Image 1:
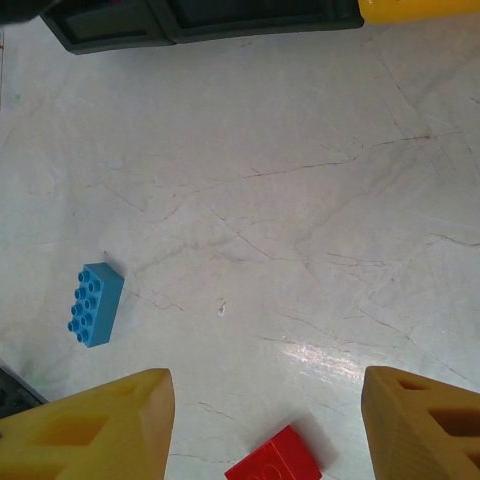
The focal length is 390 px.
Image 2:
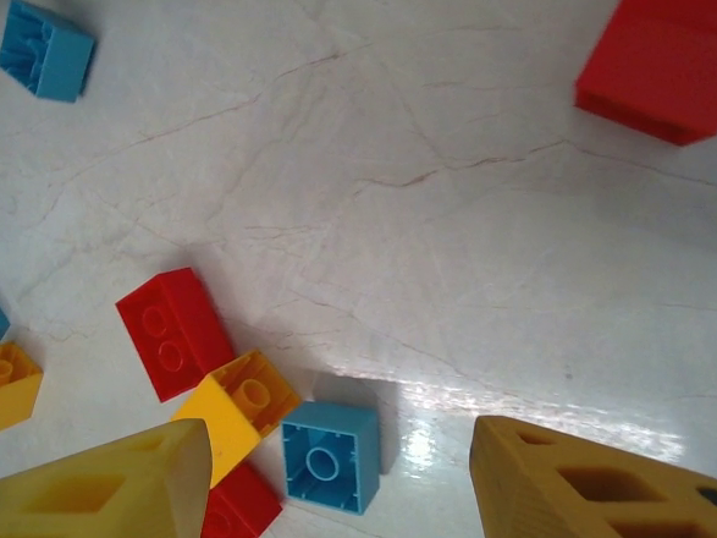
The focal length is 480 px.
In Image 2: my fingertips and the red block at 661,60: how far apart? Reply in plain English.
Straight-line range from the fingertips to the red block at 661,60: 10.8 centimeters.
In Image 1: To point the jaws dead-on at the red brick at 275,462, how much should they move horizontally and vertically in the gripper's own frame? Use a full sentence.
Aligning the claw with the red brick at 275,462 in the gripper frame takes 0.6 centimeters to the right and 13.0 centimeters down.
